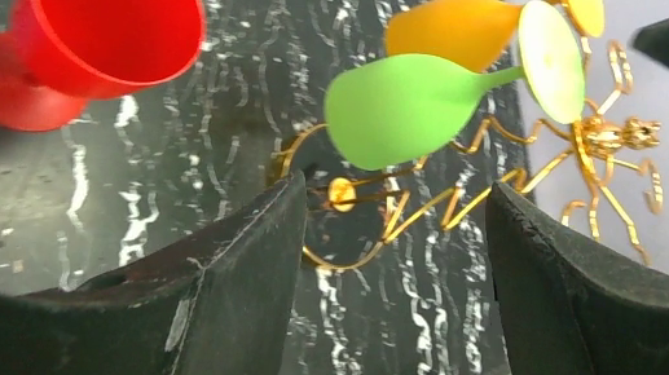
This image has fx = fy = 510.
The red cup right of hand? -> No.
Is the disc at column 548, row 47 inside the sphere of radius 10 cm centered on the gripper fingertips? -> No.
